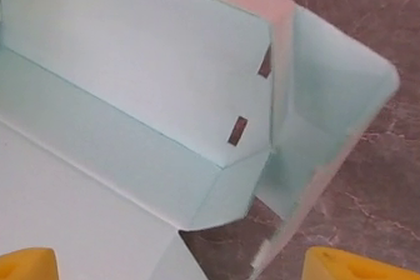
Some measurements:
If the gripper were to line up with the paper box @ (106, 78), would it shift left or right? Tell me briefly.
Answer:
Hmm, left.
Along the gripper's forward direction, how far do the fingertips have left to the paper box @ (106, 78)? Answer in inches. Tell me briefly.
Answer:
Looks like 6.4 in.
